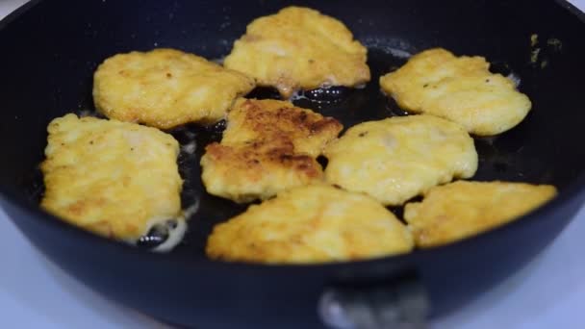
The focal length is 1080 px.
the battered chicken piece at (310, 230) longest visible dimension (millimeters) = 90
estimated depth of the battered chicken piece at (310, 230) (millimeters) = 498
